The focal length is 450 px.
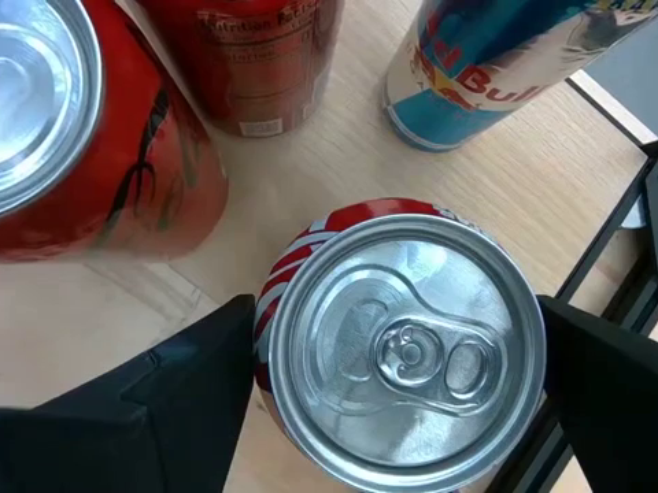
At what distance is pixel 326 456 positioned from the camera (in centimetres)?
8.5

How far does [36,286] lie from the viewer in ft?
0.790

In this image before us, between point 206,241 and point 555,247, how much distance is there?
0.561 feet

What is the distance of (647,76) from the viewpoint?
3.911 feet

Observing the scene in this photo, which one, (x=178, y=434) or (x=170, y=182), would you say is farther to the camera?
(x=170, y=182)

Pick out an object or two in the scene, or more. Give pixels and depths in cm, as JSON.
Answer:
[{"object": "Red Bull can", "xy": [503, 69], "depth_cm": 12.1}, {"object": "large red can", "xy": [39, 125], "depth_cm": 8.3}]

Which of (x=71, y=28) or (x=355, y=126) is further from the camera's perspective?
(x=355, y=126)

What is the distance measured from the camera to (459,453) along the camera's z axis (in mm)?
87

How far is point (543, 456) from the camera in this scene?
0.243 metres

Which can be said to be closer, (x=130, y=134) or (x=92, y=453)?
(x=92, y=453)

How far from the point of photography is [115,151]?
89mm

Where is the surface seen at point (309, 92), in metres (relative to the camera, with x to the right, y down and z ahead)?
(-0.007, -0.058, 0.170)

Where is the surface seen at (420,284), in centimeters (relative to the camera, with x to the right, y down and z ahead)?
(1.8, 0.8, 8.9)

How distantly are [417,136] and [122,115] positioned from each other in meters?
0.136

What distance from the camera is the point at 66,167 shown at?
0.083 m

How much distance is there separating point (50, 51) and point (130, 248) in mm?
59

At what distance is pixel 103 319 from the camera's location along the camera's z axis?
24.3 cm

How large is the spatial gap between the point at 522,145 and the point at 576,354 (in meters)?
0.162
